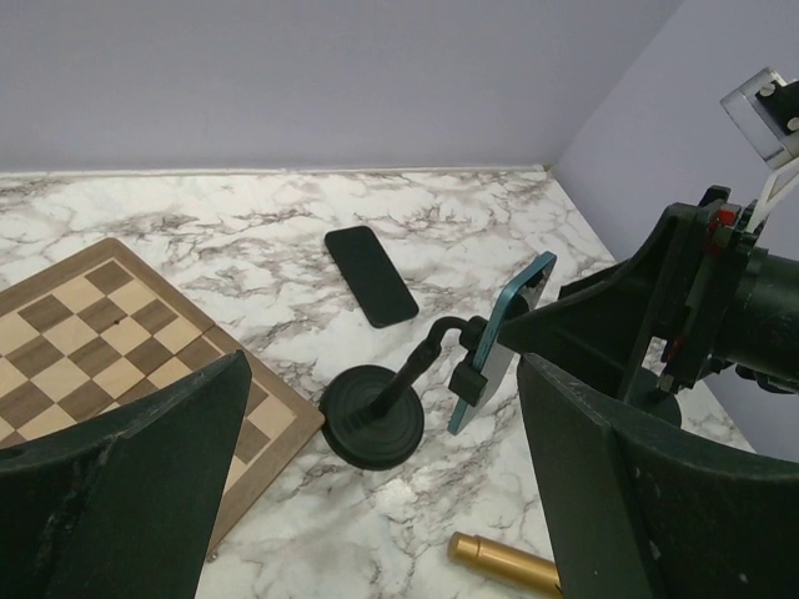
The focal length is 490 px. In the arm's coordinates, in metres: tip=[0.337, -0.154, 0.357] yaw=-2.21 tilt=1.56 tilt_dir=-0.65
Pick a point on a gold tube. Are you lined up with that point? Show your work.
Gold tube: at (497, 560)
Where the gripper would land if lowered vertically: (243, 574)
Gap right in the image ≈ 0.222 m
Gap up in the image ≈ 0.021 m
Image right, in the arm's axes = (cos(yaw), sin(yaw)) = (cos(-2.21), sin(-2.21)) = (-0.597, -0.803)
Image up, in the arm's axes = (-sin(yaw), cos(yaw)) = (0.803, -0.597)
Move = gap right * image right + gap up * image up = 0.222 * (-0.597, -0.803) + 0.021 * (0.803, -0.597) = (-0.116, -0.191) m
Target = tip + move = (0.337, -0.154) + (-0.116, -0.191) = (0.221, -0.345) m
Distance to move = sqrt((-0.116)^2 + (-0.191)^2) = 0.223 m
Lined up (within 0.02 m)? 0.223 >= 0.02, so no
